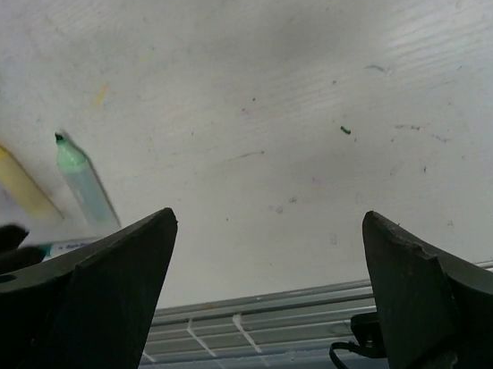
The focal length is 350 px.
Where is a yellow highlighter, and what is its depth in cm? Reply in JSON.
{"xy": [15, 180], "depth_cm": 29.3}
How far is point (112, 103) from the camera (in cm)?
25.0
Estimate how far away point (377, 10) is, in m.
0.193
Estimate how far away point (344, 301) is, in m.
0.351
